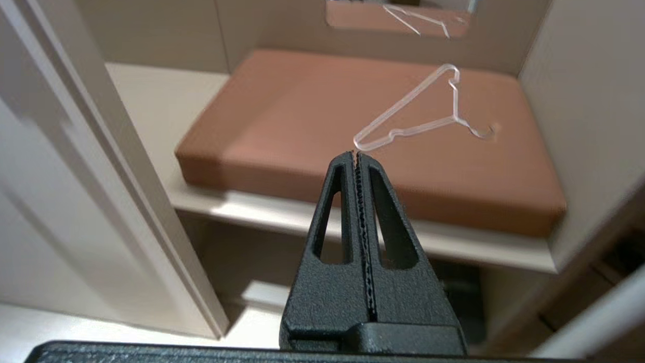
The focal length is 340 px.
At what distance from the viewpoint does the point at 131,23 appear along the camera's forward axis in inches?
37.56

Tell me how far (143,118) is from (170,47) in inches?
10.72

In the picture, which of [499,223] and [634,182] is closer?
[634,182]

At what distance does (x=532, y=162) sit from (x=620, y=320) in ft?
0.868

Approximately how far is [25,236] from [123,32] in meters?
0.652

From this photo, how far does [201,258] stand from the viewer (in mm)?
976

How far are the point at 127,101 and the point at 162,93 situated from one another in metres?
0.095

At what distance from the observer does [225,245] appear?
3.299 feet

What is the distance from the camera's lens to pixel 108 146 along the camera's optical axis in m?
0.424

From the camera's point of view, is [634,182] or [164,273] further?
[164,273]

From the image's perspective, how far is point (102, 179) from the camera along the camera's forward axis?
0.465 meters

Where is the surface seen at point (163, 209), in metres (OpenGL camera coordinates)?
(-0.262, -0.047, -0.546)

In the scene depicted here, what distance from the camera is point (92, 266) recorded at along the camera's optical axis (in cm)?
67.2

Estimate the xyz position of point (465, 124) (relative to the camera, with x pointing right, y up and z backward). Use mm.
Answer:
(284, 113, -662)

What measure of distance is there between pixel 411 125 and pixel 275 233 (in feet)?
1.837

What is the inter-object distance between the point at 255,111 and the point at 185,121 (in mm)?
246

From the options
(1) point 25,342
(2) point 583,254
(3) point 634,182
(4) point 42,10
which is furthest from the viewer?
(1) point 25,342

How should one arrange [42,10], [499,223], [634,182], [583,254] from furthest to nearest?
[499,223], [583,254], [634,182], [42,10]

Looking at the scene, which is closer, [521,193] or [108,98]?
[108,98]

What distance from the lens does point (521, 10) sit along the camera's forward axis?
0.716 m

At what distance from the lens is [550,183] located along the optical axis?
55.5 centimetres

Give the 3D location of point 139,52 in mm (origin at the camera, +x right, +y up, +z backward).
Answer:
(-565, 398, -1020)

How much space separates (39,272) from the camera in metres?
0.744
